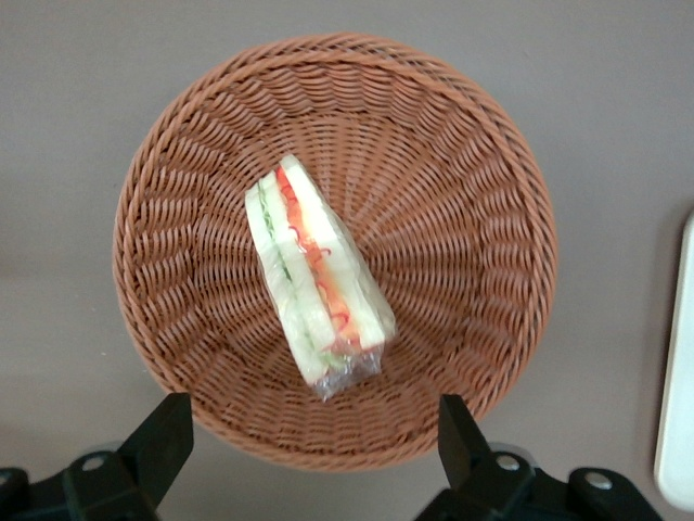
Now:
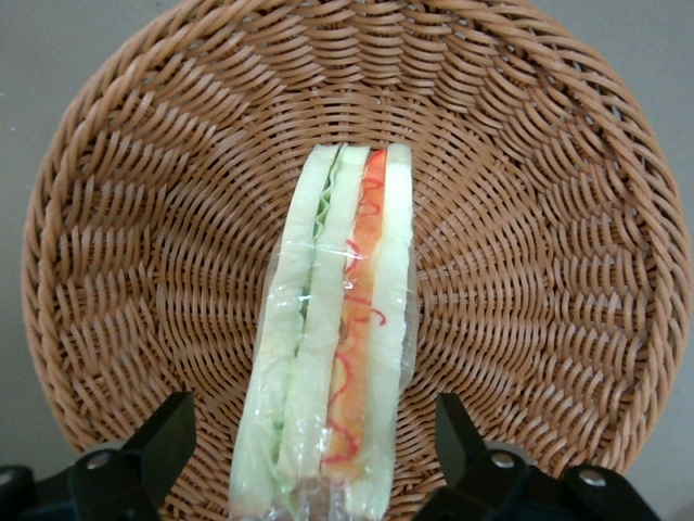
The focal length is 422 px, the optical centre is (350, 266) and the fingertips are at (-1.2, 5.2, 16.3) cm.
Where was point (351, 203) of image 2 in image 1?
[280, 206]
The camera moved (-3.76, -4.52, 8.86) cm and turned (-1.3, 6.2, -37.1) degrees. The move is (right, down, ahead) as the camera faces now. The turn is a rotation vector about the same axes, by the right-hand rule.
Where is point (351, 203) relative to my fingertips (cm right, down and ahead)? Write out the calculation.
In image 1: (280, 206)
Lens distortion: small
Without the rotation = (280, 206) rotated by (1.3, -6.2, 37.1) degrees = (290, 150)
Shift in x = 290 - 351 = -61 px
Pixels from centre = 290 - 350 = -60 px
Depth = (focal length · move right - pixels from centre · move ahead) / shift = (422 · (-3.76) - (-60) · 8.86) / (-61) = (-1586.72 - (-531.6)) / (-61) = -1055.12 / (-61) = 17.3 cm
Right of the camera = (x - centre x) · depth / focal length = (351 - 350) · 17.3 / 422 = 0.0 cm
Down from the camera = (y - centre y) · depth / focal length = (203 - 266) · 17.3 / 422 = -2.6 cm
Offset = (right, down, depth) - fingertips = (0.0, -2.6, 17.3) - (-1.2, 5.2, 16.3) = (1.2, -7.8, 1.0) cm
If I closed now, would that point be between the fingertips? no
